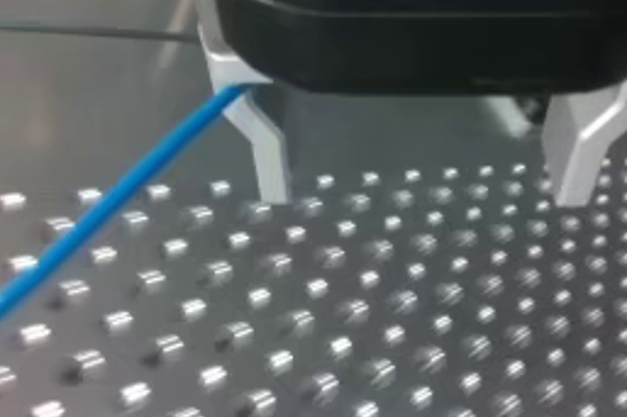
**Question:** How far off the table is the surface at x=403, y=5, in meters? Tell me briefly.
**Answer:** Its height is 0.135 m.

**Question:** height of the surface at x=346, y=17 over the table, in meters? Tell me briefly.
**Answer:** Its height is 0.130 m.

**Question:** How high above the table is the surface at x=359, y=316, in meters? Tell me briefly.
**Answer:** Its height is 0.000 m.

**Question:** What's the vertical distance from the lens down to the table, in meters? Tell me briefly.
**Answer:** It's 0.177 m up.

